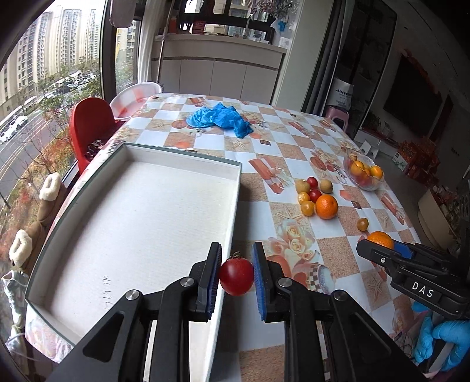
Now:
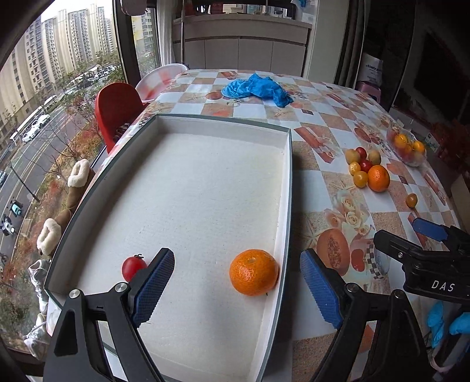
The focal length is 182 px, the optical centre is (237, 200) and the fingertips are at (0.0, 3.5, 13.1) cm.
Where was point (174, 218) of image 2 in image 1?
[134, 243]
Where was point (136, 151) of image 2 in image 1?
[105, 177]
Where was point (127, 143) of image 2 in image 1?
[97, 170]
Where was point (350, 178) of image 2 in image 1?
[298, 207]
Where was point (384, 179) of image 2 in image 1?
[331, 207]
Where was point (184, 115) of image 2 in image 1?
[147, 146]
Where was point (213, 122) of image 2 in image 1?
[173, 155]
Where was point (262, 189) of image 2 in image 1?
[211, 219]
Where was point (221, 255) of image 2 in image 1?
[173, 276]
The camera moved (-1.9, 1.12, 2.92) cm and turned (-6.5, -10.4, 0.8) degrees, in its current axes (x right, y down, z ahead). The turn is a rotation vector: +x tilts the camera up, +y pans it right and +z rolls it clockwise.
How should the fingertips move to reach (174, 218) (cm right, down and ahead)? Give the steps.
Match in image 1: (134, 243)
Lens distortion: too large to triangulate
Estimated depth ≈ 17.7 cm
Right of the camera ≈ -6.3 cm
Down from the camera ≈ 1.8 cm
From the fingertips = (right, down, depth) - fingertips = (-6.3, 1.8, 17.7) - (0.0, 3.5, 13.1) = (-6.3, -1.7, 4.6) cm
Would the fingertips close on that exact spot? no
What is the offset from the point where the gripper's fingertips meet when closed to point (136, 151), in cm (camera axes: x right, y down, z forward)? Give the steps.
Match in image 1: (105, 177)
Lens distortion: too large to triangulate
Estimated depth ≈ 22.4 cm
Right of the camera ≈ -14.4 cm
Down from the camera ≈ -7.1 cm
From the fingertips = (right, down, depth) - fingertips = (-14.4, -7.1, 22.4) - (0.0, 3.5, 13.1) = (-14.4, -10.6, 9.3) cm
Would the fingertips close on that exact spot? no
